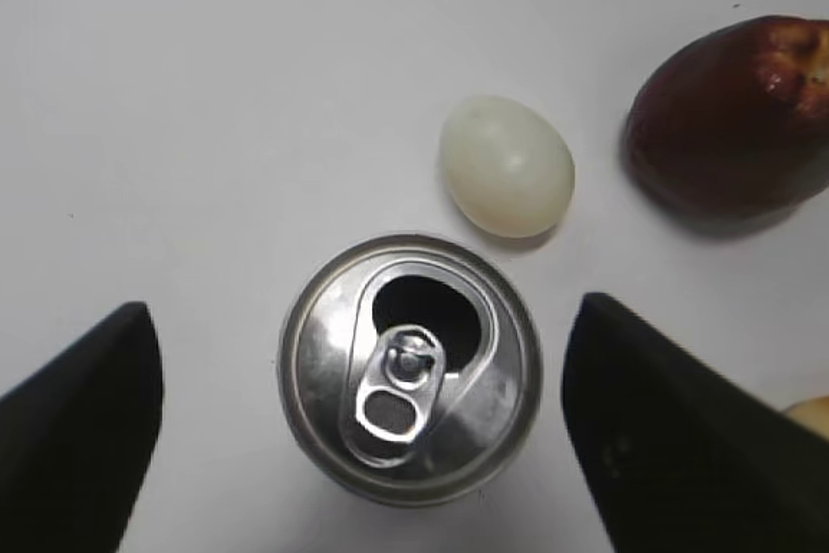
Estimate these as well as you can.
Looking at the small pale egg near (506, 167), how wide is it (inches)? Number only.
2.0
From the camera, how far is the dark red apple near (732, 114) (inches)? Number only.
8.3
